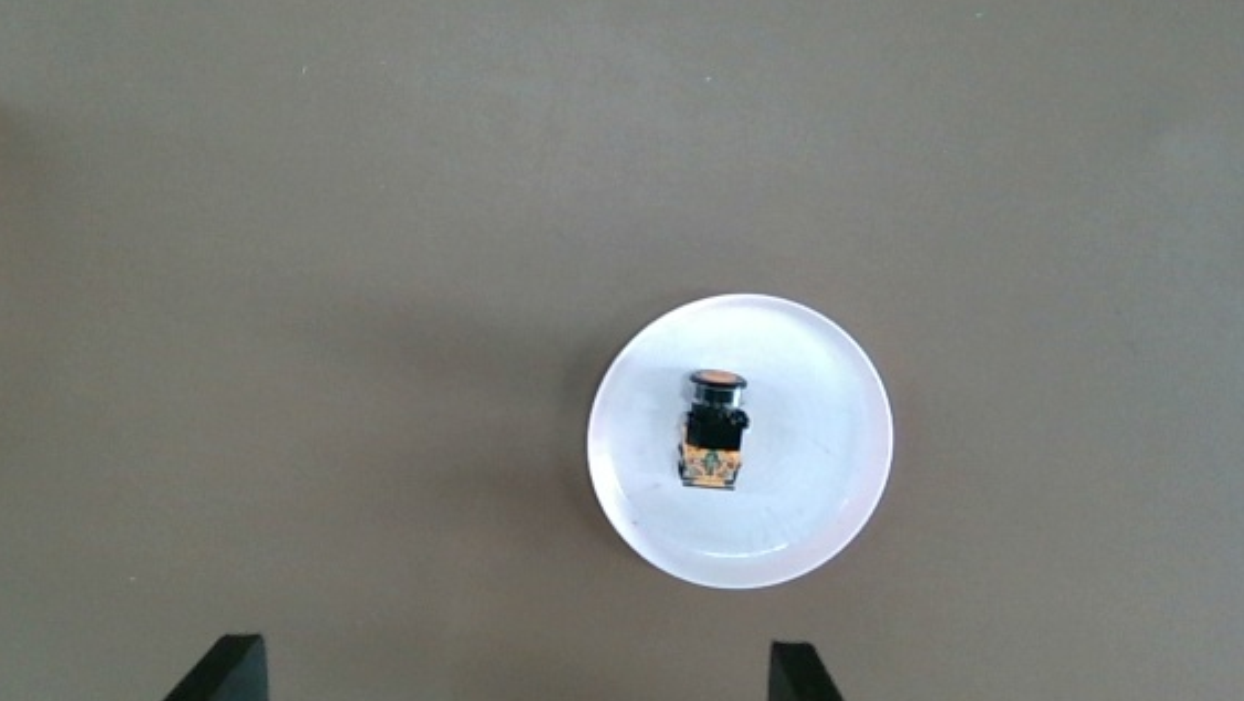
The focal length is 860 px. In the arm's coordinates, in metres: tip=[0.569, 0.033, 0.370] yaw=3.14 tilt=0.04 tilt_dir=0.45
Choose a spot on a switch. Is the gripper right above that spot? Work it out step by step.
Switch: at (712, 425)
Where the gripper would land: (581, 366)
Error right in the image ≈ 0.078 m
Error up in the image ≈ -0.031 m
Image right, in the arm's axes = (cos(yaw), sin(yaw)) = (cos(3.14), sin(3.14)) = (-1.000, 0.002)
Image up, in the arm's axes = (-sin(yaw), cos(yaw)) = (-0.002, -1.000)
Move = error right * image right + error up * image up = 0.078 * (-1.000, 0.002) + (-0.031) * (-0.002, -1.000) = (-0.078, 0.031) m
New position = tip + move = (0.569, 0.033) + (-0.078, 0.031) = (0.491, 0.064) m
Distance to move = sqrt((-0.078)^2 + 0.031^2) = 0.084 m
Lined up (within 0.02 m)? 0.084 >= 0.02, so no
